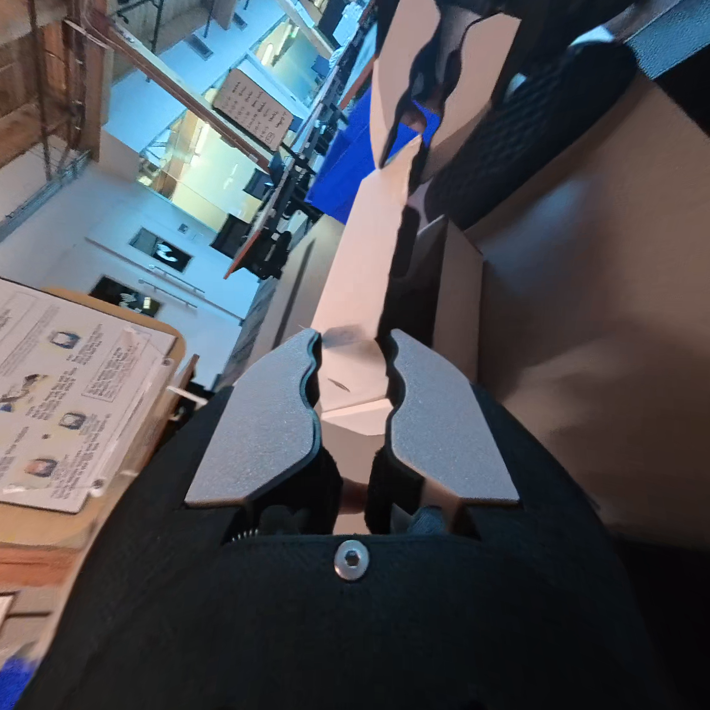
The distance between the lens and pixel [521, 439] is 0.08 m.
Relative to the camera, pixel [167, 410] sits at a depth of 1.54 m.
From the lens, pixel [111, 183] is about 4.63 m away.
Seen from the camera, pixel [325, 257] lies at a depth of 0.64 m.
The camera sees pixel [438, 189] at a depth of 0.33 m.
The z-distance from the camera to pixel [86, 18] is 3.22 m.
Pixel [97, 23] is at a depth of 3.27 m.
The distance of pixel [521, 439] from pixel [167, 410] is about 1.80 m.
